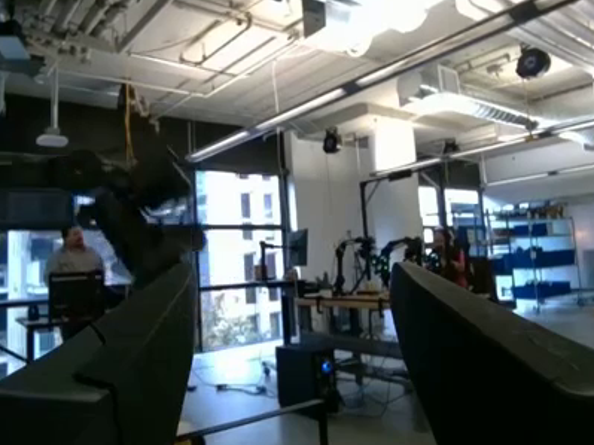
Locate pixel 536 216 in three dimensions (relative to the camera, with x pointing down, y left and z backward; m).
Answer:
(-0.058, -2.177, -4.592)

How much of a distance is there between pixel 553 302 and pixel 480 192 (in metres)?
1.155

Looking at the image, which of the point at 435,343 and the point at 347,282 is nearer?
the point at 435,343

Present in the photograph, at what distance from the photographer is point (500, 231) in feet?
15.205

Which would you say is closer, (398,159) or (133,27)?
(133,27)

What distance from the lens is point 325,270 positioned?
471.4 cm

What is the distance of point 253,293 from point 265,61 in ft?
7.228

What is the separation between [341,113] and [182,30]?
1955mm

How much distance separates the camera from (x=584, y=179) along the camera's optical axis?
4.557m

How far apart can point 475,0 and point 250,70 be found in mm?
1760

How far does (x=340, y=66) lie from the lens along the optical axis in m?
3.854

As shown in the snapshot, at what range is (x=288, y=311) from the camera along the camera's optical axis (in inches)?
176.69

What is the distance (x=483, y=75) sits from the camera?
13.331 feet

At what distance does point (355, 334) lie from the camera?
3703 millimetres

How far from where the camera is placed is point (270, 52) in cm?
362.6

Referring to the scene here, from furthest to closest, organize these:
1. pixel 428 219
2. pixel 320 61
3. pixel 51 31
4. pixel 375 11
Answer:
pixel 428 219
pixel 320 61
pixel 51 31
pixel 375 11

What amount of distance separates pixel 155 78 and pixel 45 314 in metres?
2.039

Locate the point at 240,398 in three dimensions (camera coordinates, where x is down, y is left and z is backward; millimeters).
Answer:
(1285, 420, -3564)

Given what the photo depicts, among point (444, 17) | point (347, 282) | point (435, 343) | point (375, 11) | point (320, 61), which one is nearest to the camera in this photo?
point (435, 343)

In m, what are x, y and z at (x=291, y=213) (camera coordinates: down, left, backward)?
(-0.090, 0.068, -4.802)

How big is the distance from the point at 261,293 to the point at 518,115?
110.26 inches

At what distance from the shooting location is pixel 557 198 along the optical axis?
4.597 metres

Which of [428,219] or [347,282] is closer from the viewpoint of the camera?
[347,282]
